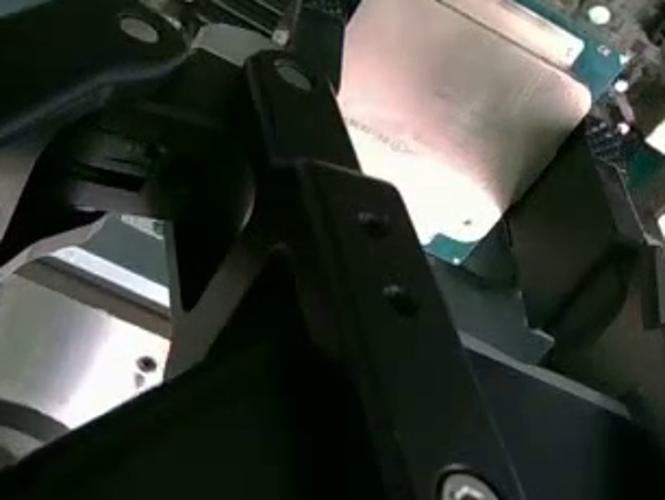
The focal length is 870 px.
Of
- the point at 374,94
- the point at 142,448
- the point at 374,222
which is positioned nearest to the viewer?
the point at 142,448

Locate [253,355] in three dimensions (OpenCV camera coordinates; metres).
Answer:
(-0.007, 0.009, 0.079)

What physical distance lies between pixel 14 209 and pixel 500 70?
0.258 feet

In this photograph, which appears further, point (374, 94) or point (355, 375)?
point (374, 94)

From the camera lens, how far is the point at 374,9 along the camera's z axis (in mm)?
133

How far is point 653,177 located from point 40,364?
0.339m

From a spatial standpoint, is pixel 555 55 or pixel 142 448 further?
pixel 555 55

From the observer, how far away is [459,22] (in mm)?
134

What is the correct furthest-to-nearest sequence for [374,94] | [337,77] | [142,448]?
[374,94] → [337,77] → [142,448]

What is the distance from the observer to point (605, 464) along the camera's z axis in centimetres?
8.3

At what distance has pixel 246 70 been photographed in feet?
0.354

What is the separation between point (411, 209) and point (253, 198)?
60mm

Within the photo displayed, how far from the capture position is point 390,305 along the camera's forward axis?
7.8 centimetres

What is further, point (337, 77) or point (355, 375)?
point (337, 77)

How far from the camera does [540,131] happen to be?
14.3 cm

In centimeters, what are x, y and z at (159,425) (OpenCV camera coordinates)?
(-1.3, 1.3, 6.9)

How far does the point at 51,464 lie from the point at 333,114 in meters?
0.056

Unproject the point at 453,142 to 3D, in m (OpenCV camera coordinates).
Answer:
(0.020, -0.018, 0.144)

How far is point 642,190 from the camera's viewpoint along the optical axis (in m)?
0.390

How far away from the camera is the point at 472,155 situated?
14.5 cm

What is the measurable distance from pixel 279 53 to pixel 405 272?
0.043 m

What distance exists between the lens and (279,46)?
0.403ft

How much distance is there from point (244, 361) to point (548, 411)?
0.100ft
